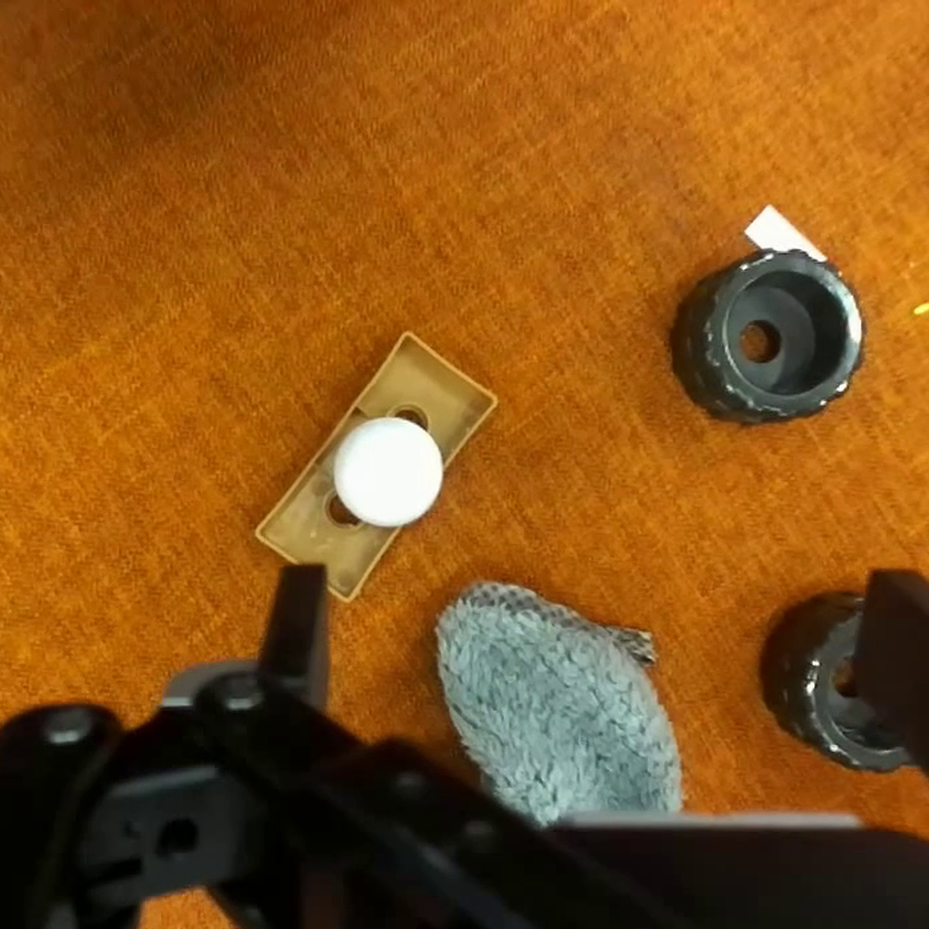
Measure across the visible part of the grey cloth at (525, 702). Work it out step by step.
True size ≈ 6.8 cm
Edges: (447, 710), (654, 689)
Apparent size = √((654 − 447)² + (710 − 689)²) = 208 px
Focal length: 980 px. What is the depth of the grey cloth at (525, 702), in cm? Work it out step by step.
Depth = focal length × true size / apparent size = 980 × 6.8 / 208 = 32.0 cm
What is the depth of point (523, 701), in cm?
32.3
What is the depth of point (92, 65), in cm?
35.1
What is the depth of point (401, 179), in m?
0.357
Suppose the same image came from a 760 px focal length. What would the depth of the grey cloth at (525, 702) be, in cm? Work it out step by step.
Depth = focal length × true size / apparent size = 760 × 6.8 / 208 = 24.8 cm
